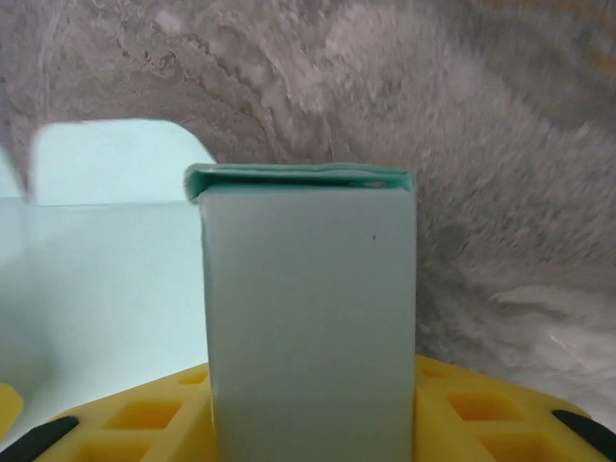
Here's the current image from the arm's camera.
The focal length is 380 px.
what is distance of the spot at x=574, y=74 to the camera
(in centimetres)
10.7 centimetres
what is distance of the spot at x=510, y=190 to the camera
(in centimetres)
12.1 centimetres
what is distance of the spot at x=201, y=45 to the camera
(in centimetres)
22.0 centimetres
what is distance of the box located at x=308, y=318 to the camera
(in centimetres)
6.8 centimetres
